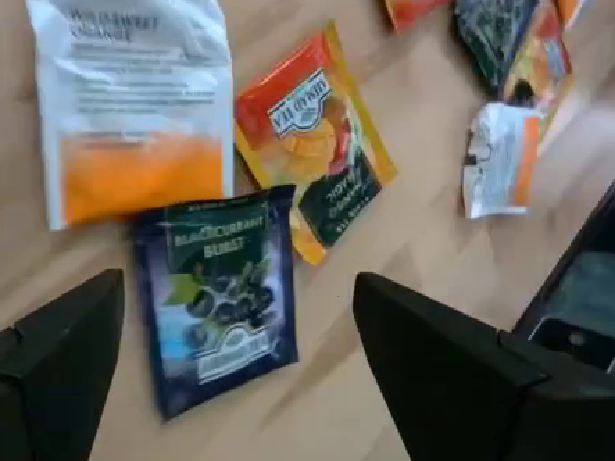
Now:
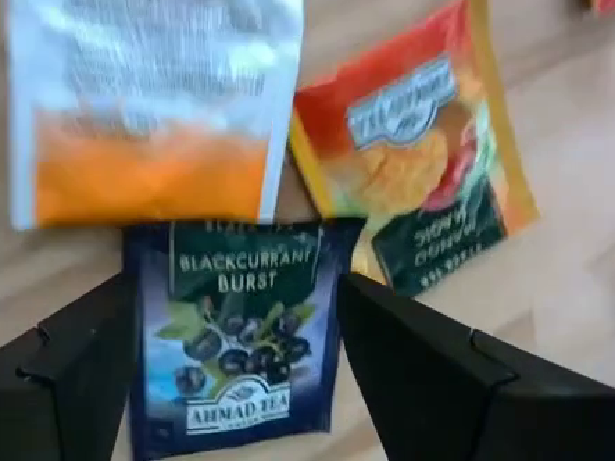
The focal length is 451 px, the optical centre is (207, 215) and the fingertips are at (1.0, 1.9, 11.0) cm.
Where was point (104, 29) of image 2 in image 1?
[102, 70]
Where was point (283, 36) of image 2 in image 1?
[220, 64]
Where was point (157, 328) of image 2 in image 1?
[164, 298]
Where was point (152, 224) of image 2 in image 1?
[151, 212]
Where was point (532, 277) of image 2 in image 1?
[402, 217]
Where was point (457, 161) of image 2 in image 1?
[341, 139]
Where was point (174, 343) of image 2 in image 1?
[178, 308]
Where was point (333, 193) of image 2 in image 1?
[268, 171]
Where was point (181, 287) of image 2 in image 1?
[177, 260]
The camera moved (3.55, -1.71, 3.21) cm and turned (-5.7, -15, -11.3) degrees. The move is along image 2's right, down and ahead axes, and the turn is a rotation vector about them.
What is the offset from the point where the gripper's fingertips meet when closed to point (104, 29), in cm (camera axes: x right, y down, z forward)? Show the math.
Match in image 1: (102, 70)
Lens distortion: small
Without the rotation = (102, 70) rotated by (5.7, 15, 11.3) degrees = (255, 15)
Disparity in x = 255 - 104 = 151 px
Pixels from centre = 255 - 207 = 48 px
Depth = (focal length * move right - pixels from centre * move ahead) / disparity = (451 * 3.55 - 48 * 3.21) / 151 = (1601.05 - 154.08) / 151 = 1446.97 / 151 = 9.6 cm
Right of the camera = (x - centre x) * depth / focal length = (104 - 207) * 9.6 / 451 = -2.2 cm
Down from the camera = (y - centre y) * depth / focal length = (29 - 215) * 9.6 / 451 = -4.0 cm
Offset = (right, down, depth) - fingertips = (-2.2, -4.0, 9.6) - (1.0, 1.9, 11.0) = (-3.2, -5.9, -1.4) cm
Would the fingertips close on that exact spot? no
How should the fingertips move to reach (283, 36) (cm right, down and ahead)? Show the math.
Match in image 1: (220, 64)
Lens distortion: small
Without the rotation = (220, 64) rotated by (5.7, 15, 11.3) degrees = (382, 21)
Disparity in x = 382 - 283 = 99 px
Pixels from centre = 382 - 207 = 175 px
Depth = (focal length * move right - pixels from centre * move ahead) / disparity = (451 * 3.55 - 175 * 3.21) / 99 = (1601.05 - 561.75) / 99 = 1039.3 / 99 = 10.5 cm
Right of the camera = (x - centre x) * depth / focal length = (283 - 207) * 10.5 / 451 = 1.8 cm
Down from the camera = (y - centre y) * depth / focal length = (36 - 215) * 10.5 / 451 = -4.2 cm
Offset = (right, down, depth) - fingertips = (1.8, -4.2, 10.5) - (1.0, 1.9, 11.0) = (0.8, -6.1, -0.5) cm
Would the fingertips close on that exact spot? no
